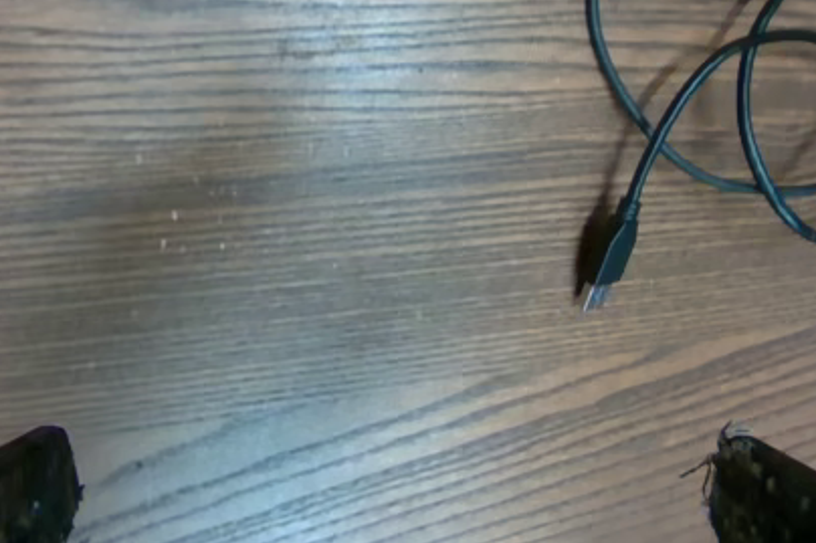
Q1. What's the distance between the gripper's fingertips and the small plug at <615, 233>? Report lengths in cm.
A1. 18.0

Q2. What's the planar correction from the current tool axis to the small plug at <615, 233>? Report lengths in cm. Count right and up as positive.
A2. (8.3, -3.9)

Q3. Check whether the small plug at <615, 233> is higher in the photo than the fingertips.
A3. yes

